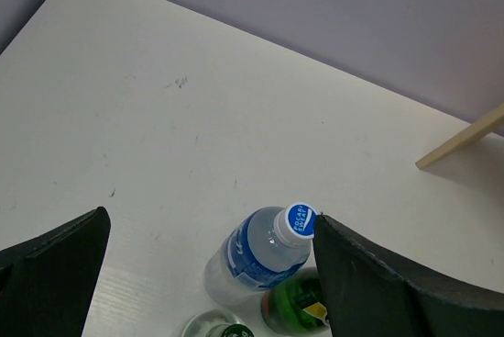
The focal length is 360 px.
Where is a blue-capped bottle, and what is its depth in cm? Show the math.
Position in the image: (267, 248)
Edges: (237, 227), (287, 277)
Size in the image = sqrt((287 - 237)^2 + (277 - 227)^2) = 71 px
Real size: about 6.0 cm
Distance = focal length * real size / size in the image = 360 * 6.0 / 71 = 30.4 cm
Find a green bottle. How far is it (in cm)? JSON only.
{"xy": [293, 308], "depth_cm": 35.7}
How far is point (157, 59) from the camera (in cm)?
57.3
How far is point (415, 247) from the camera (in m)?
0.542
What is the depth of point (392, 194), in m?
0.578
